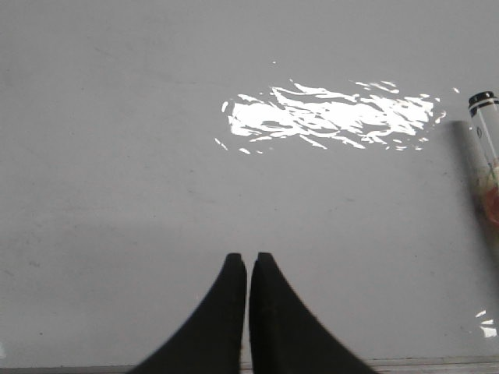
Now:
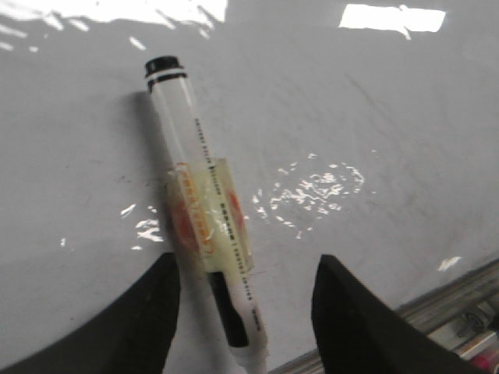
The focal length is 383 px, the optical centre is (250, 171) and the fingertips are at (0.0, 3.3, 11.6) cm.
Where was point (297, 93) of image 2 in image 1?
out of view
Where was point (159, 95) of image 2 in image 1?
[480, 115]
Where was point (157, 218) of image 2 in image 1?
[468, 204]
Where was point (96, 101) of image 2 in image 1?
[430, 125]
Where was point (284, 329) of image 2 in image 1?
out of view
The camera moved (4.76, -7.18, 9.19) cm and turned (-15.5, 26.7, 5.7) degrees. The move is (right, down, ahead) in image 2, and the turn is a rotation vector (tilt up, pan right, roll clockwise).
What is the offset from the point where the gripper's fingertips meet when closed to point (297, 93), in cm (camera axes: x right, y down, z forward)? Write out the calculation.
Match in image 1: out of view, so can't triangulate
Depth by eye ≈ 19.7 cm
Right of the camera = (x - centre x) * depth / focal length = (297 - 250) * 19.7 / 383 = 2.4 cm
Down from the camera = (y - centre y) * depth / focal length = (93 - 171) * 19.7 / 383 = -4.0 cm
Offset = (right, down, depth) - fingertips = (2.4, -4.0, 19.7) - (0.0, 3.3, 11.6) = (2.4, -7.3, 8.1) cm
Between the fingers? no
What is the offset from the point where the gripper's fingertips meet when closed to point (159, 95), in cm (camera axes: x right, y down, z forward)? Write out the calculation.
Match in image 1: (480, 115)
Lens distortion: small
Corrected for the turn = (480, 115) rotated by (15.5, -26.7, -5.7) degrees = (276, 4)
Shift in x = 276 - 159 = 117 px
Pixels from centre = 276 - 250 = 26 px
Depth = (focal length * move right - pixels from centre * move ahead) / shift = (383 * 4.76 - 26 * 9.19) / 117 = (1823.08 - 238.94) / 117 = 1584.14 / 117 = 13.5 cm
Right of the camera = (x - centre x) * depth / focal length = (159 - 250) * 13.5 / 383 = -3.2 cm
Down from the camera = (y - centre y) * depth / focal length = (95 - 171) * 13.5 / 383 = -2.7 cm
Offset = (right, down, depth) - fingertips = (-3.2, -2.7, 13.5) - (0.0, 3.3, 11.6) = (-3.2, -6.0, 1.9) cm
Between the fingers? no
